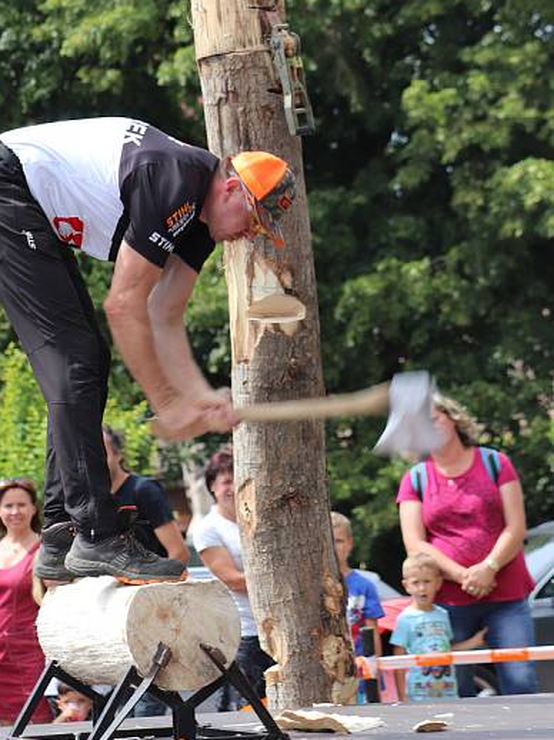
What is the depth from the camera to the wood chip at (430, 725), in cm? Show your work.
Opposite edges: (413, 728), (448, 724)
Actual size across the line of sight ≈ 10.7 cm
Apparent size = √((448 - 413)² + (728 - 724)²) = 35 px
Focal length ≈ 3000 px
Distance from the camera = focal length · actual size / apparent size = 3000 · 10.7 / 35 = 917.1 cm
